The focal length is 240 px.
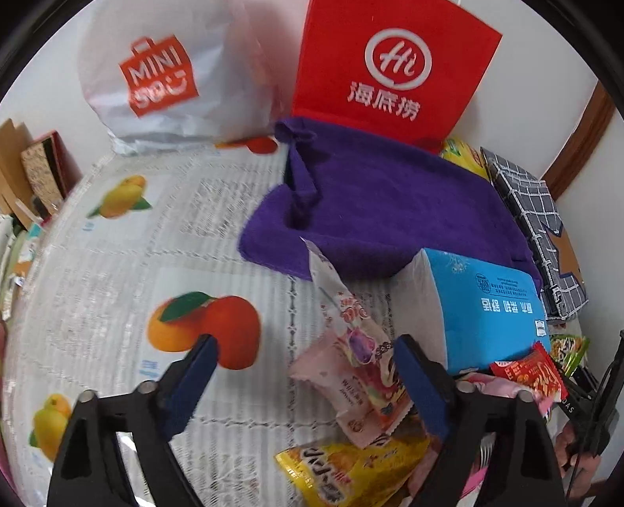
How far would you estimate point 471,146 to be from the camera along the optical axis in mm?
392

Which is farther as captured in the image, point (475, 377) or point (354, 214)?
point (354, 214)

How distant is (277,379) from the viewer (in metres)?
0.139

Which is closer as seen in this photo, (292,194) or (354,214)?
(292,194)

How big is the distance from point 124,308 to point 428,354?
214 mm

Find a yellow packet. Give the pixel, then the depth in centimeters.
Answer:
[350, 470], 8.4 centimeters

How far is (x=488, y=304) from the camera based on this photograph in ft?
0.430

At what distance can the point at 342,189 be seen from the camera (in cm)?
25.7

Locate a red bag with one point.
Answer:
[394,64]

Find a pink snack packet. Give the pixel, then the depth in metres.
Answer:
(350,352), 0.120 metres

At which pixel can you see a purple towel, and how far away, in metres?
[389, 205], 0.257 metres

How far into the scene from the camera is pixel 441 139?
11.45 inches

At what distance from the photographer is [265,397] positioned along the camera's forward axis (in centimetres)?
13.0

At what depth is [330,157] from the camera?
0.949ft

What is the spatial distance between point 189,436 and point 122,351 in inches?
2.98

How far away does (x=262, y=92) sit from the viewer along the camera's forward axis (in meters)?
0.250

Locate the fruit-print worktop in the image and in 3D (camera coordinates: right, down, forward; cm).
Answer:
(113, 273), at (-16.5, 1.3, 15.2)

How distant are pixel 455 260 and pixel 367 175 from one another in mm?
172

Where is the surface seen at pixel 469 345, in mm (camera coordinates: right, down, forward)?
(94, 52, 114)

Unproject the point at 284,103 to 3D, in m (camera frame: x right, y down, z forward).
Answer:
(-0.039, -0.226, 0.310)

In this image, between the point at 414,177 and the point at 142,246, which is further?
the point at 414,177

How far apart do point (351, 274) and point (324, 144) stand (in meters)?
0.194

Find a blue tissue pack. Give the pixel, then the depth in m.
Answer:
[488,305], 0.131 m
